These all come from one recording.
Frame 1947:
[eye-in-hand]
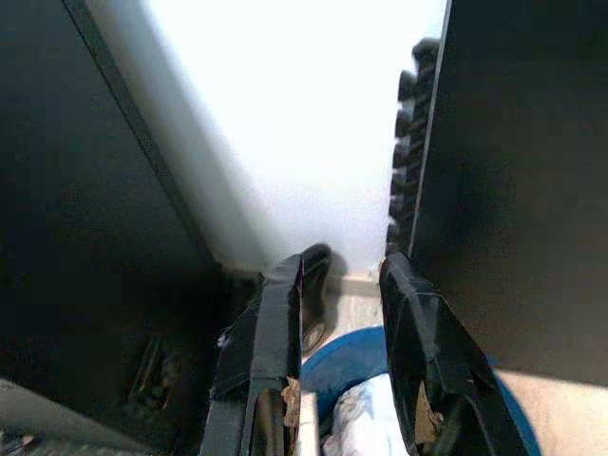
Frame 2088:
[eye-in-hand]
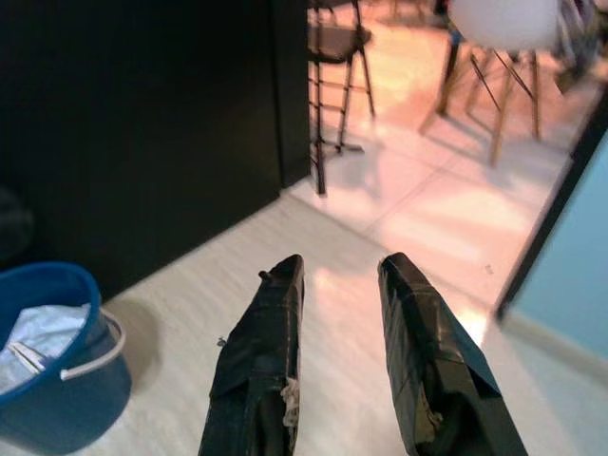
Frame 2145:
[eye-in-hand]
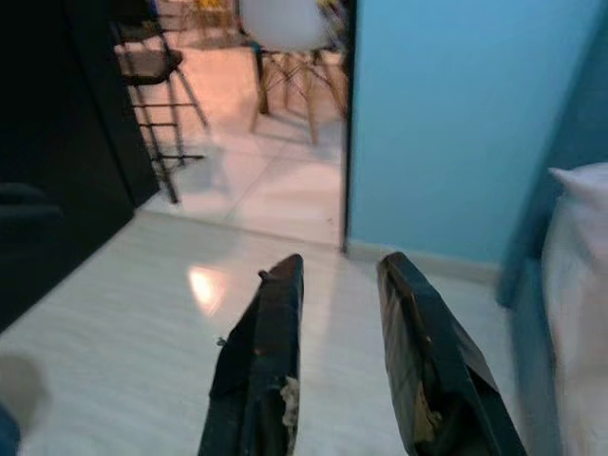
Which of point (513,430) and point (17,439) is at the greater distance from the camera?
The more distant is point (17,439).
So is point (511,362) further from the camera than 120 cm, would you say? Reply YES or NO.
NO
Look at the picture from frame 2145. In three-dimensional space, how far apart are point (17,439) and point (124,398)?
Somewhere around 20.9 cm.
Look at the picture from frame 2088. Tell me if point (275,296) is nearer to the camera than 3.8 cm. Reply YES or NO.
NO
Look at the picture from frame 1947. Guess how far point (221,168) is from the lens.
Looks like 66.6 cm.
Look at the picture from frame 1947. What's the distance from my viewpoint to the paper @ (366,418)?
56.3 cm.
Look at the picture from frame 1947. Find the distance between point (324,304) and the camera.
75.1 cm.
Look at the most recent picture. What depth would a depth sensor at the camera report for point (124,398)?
86.0 cm from the camera.
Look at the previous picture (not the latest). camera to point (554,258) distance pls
Its depth is about 77.3 cm.
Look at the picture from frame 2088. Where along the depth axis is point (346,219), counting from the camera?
The camera is 126.6 cm from point (346,219).
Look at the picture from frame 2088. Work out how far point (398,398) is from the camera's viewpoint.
Roughly 8.1 cm.
